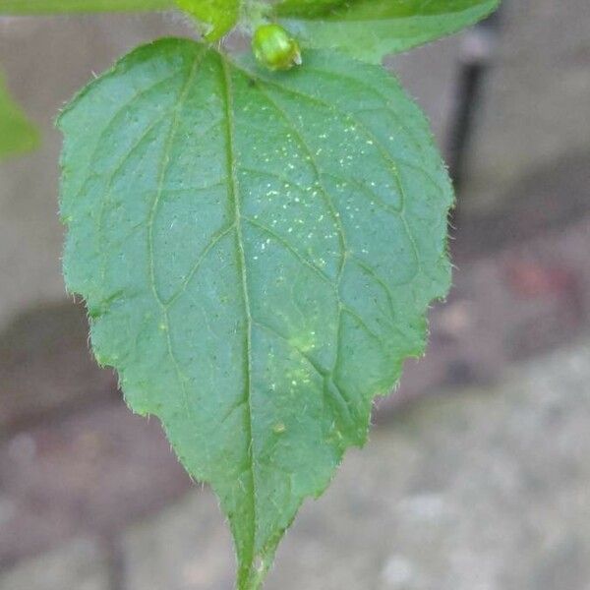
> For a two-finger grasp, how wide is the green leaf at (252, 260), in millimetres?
32 mm
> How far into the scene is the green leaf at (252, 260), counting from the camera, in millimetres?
127 mm
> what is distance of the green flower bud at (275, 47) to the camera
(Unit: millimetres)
132 mm
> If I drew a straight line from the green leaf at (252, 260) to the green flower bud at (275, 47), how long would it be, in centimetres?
1.9 cm
